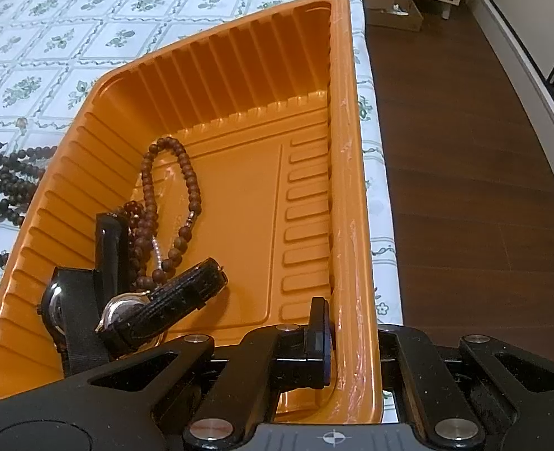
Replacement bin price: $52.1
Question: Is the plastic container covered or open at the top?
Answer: Open at the top

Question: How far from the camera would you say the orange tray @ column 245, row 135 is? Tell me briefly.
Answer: The orange tray @ column 245, row 135 lies at roughly 28.5 cm from the camera.

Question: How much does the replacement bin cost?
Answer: The replacement bin costs $52.1.

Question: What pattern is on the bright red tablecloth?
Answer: The tablecloth is white, with a leafy floral pattern.

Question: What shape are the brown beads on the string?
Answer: Round

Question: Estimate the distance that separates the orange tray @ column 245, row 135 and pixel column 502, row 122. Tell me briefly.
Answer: Going straight from the orange tray @ column 245, row 135 to pixel column 502, row 122 covers 119.6 cm.

